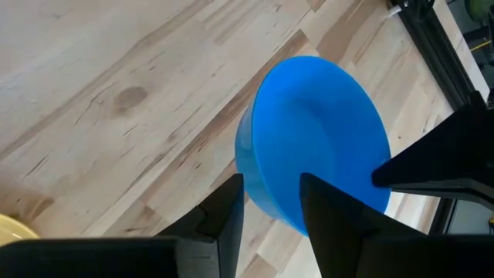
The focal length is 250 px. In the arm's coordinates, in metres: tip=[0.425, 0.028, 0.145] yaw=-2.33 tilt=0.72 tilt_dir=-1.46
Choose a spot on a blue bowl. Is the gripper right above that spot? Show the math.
Blue bowl: at (311, 131)
Spot straight below the gripper: (182, 185)
Error right in the image ≈ 0.076 m
Error up in the image ≈ 0.042 m
Image right, in the arm's axes = (cos(yaw), sin(yaw)) = (cos(-2.33), sin(-2.33)) = (-0.688, -0.725)
Image up, in the arm's axes = (-sin(yaw), cos(yaw)) = (0.725, -0.688)
Move = error right · image right + error up · image up = 0.076 · (-0.688, -0.725) + 0.042 · (0.725, -0.688) = (-0.022, -0.084) m
Target = tip + move = (0.425, 0.028) + (-0.022, -0.084) = (0.403, -0.056) m
Distance to move = √((-0.022)² + (-0.084)²) = 0.087 m
Lined up (within 0.02 m)? 0.087 ≥ 0.02, so no
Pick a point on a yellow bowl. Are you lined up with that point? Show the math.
Yellow bowl: at (14, 231)
Spot straight below the gripper: (182, 185)
Error right in the image ≈ -0.116 m
Error up in the image ≈ -0.032 m
Image right, in the arm's axes = (cos(yaw), sin(yaw)) = (cos(-2.33), sin(-2.33)) = (-0.688, -0.725)
Image up, in the arm's axes = (-sin(yaw), cos(yaw)) = (0.725, -0.688)
Move = error right · image right + error up · image up = -0.116 · (-0.688, -0.725) + (-0.032) · (0.725, -0.688) = (0.057, 0.106) m
Target = tip + move = (0.425, 0.028) + (0.057, 0.106) = (0.482, 0.134) m
Distance to move = √(0.057² + 0.106²) = 0.120 m
Lined up (within 0.02 m)? 0.120 ≥ 0.02, so no
